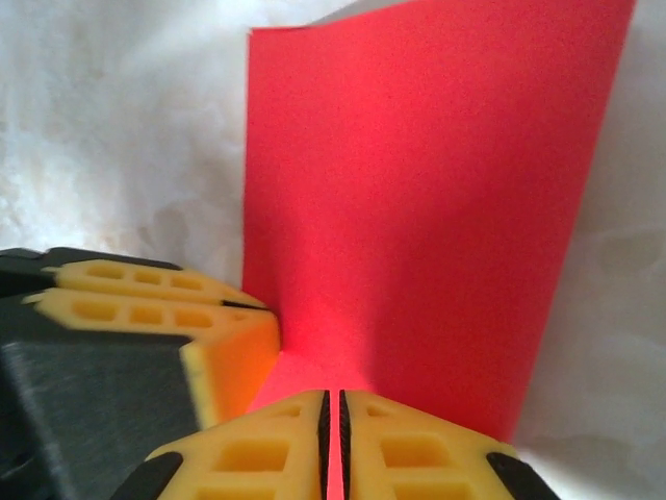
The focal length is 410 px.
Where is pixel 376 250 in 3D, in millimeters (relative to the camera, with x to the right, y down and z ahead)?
(11, -1, 101)

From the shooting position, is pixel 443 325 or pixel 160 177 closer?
pixel 443 325

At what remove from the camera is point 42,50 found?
202 mm

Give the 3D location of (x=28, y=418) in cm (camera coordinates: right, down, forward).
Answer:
(-6.5, 3.5, 8.7)

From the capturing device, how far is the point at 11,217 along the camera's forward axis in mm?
297

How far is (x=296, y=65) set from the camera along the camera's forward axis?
0.349 ft

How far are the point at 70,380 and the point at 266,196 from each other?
6.8 cm

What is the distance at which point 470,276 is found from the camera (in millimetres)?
87

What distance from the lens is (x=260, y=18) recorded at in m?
0.110

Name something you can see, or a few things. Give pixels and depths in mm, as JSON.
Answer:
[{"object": "paper", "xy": [427, 208], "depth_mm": 90}]

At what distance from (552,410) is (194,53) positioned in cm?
14.0

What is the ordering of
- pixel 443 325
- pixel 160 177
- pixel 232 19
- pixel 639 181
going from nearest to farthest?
1. pixel 639 181
2. pixel 443 325
3. pixel 232 19
4. pixel 160 177

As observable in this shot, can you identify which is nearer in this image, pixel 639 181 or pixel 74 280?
pixel 639 181

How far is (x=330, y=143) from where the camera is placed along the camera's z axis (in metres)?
0.104

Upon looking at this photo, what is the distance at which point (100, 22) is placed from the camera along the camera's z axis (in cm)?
16.2

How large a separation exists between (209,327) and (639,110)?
10.2 cm

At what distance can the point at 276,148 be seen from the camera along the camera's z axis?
0.117 m

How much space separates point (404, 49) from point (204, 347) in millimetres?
81
